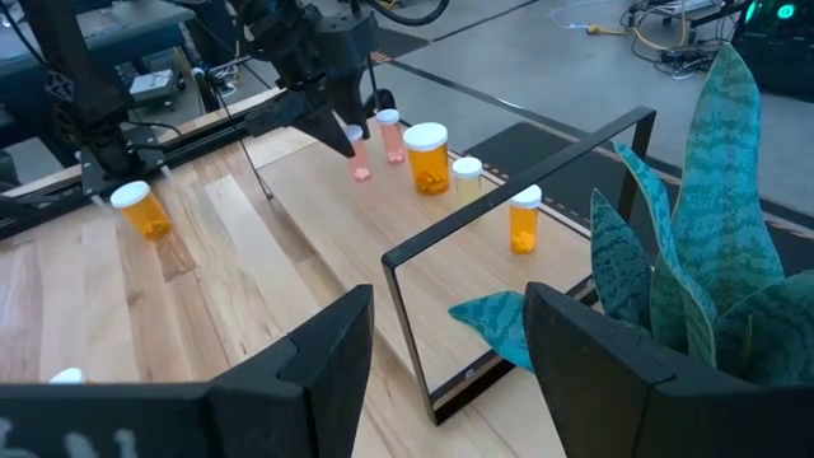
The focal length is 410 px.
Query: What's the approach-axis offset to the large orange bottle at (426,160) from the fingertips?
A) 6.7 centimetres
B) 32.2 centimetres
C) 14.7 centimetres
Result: B) 32.2 centimetres
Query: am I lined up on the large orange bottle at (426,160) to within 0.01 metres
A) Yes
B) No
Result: B) No
